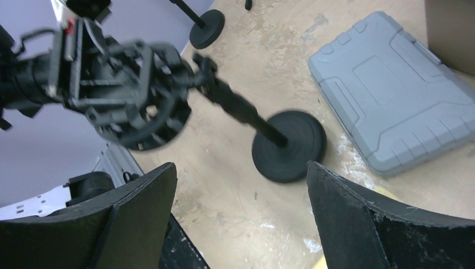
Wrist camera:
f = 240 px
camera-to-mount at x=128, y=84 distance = 23.7 centimetres.
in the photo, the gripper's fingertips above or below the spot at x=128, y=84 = Below.
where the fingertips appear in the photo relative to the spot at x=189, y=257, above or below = Above.
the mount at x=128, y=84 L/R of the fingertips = Left.
